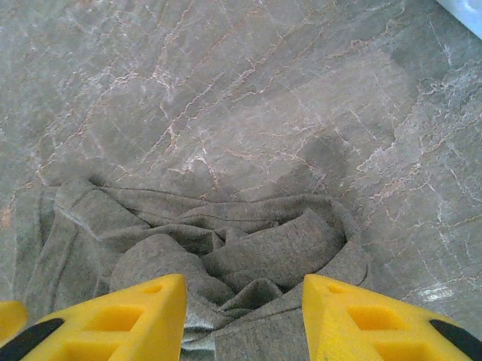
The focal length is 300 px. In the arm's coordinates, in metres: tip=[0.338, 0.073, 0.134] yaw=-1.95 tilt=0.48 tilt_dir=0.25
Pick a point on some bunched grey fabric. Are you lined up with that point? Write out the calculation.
Bunched grey fabric: at (264, 255)
Where the gripper would land: (290, 222)
Error right in the image: about -0.016 m
Error up in the image: about -0.022 m
Image right, in the arm's axes = (cos(yaw), sin(yaw)) = (cos(-1.95), sin(-1.95)) = (-0.370, -0.929)
Image up, in the arm's axes = (-sin(yaw), cos(yaw)) = (0.929, -0.370)
Move = error right * image right + error up * image up = -0.016 * (-0.370, -0.929) + (-0.022) * (0.929, -0.370) = (-0.015, 0.023) m
New position = tip + move = (0.338, 0.073) + (-0.015, 0.023) = (0.323, 0.096) m
Distance to move = sqrt((-0.015)^2 + 0.023^2) = 0.027 m
Lined up (within 0.02 m)? 0.027 >= 0.02, so no
